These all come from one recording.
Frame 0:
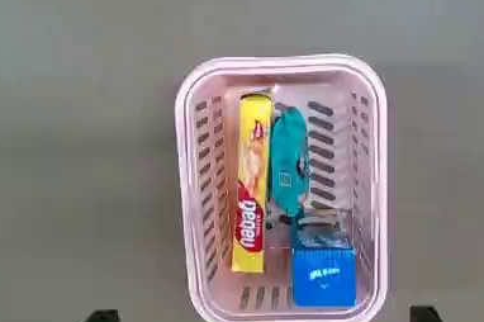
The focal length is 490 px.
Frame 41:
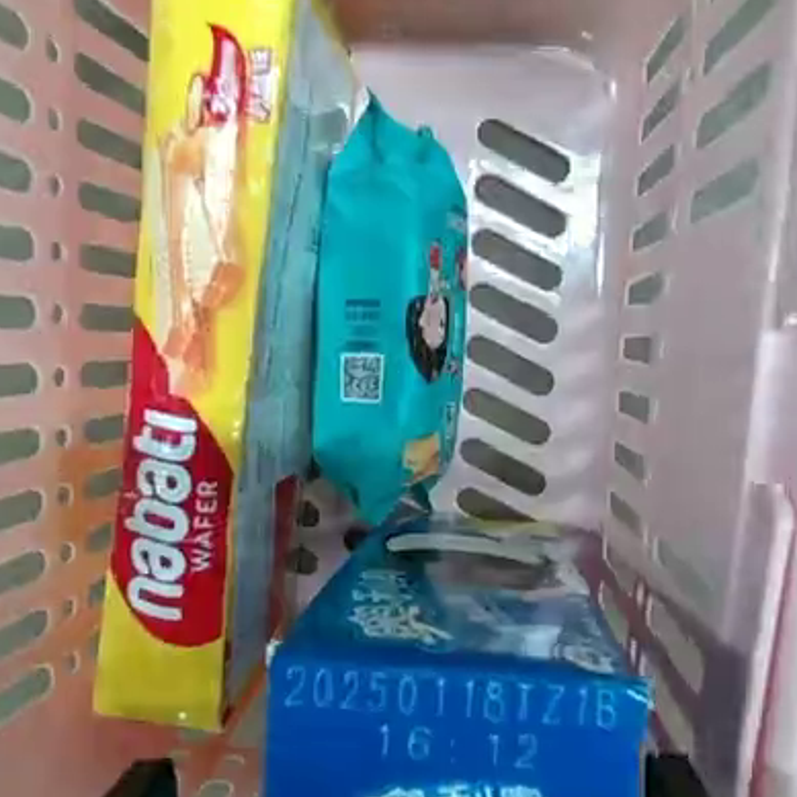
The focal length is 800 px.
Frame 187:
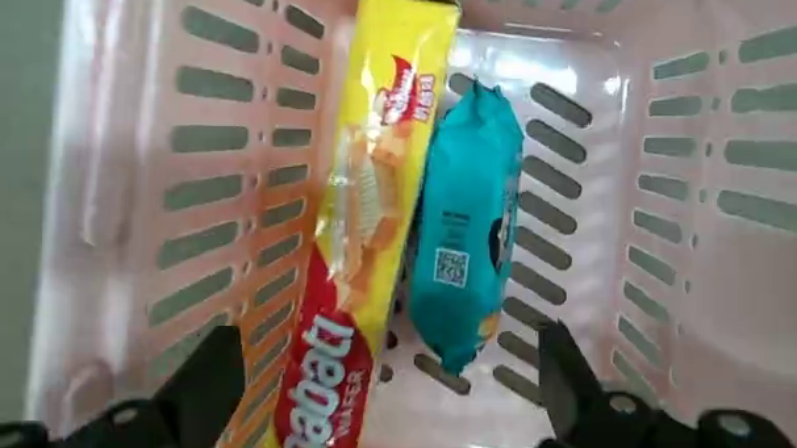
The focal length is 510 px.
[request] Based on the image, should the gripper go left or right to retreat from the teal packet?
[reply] left
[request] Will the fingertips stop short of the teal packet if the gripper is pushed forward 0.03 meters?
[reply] Yes
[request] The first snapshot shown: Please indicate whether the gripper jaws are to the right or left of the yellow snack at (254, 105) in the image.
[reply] right
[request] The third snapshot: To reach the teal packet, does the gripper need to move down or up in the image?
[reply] up
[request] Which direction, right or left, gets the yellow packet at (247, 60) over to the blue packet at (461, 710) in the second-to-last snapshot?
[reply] right
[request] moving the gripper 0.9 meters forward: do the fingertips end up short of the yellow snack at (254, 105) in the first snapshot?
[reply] No
